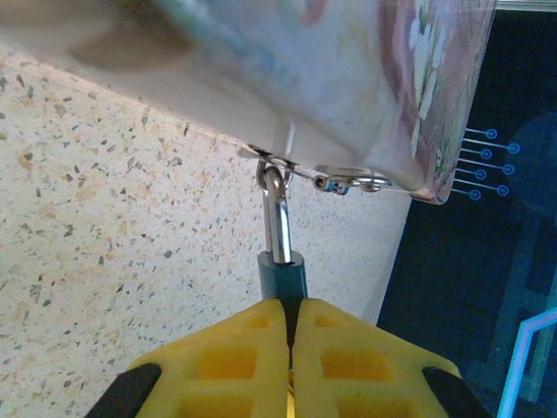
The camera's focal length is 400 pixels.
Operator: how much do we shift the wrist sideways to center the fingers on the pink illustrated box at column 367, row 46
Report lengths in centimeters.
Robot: 1.1 right
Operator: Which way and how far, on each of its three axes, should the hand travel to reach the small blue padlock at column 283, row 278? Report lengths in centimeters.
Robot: 0.2 left, then 1.2 up, then 0.1 forward
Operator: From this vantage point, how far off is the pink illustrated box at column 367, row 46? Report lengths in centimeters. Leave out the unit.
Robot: 6.1
